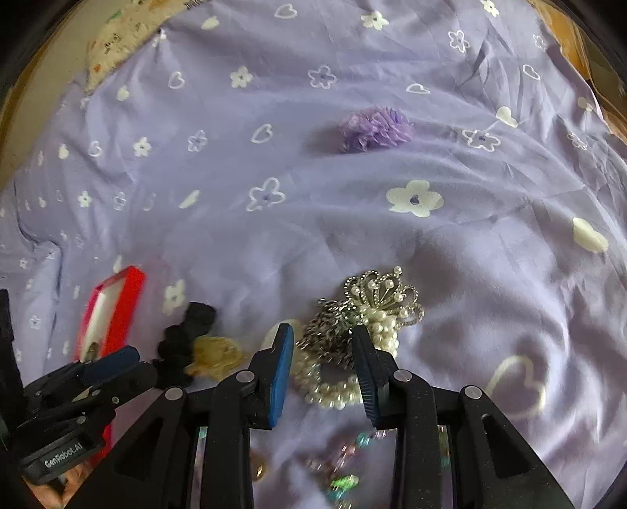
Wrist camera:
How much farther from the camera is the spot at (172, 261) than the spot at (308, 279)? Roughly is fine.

approximately 82 mm

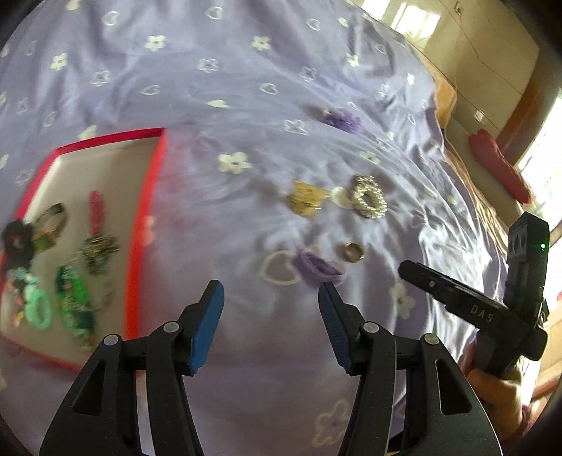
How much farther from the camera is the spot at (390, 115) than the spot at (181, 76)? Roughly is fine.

approximately 178 mm

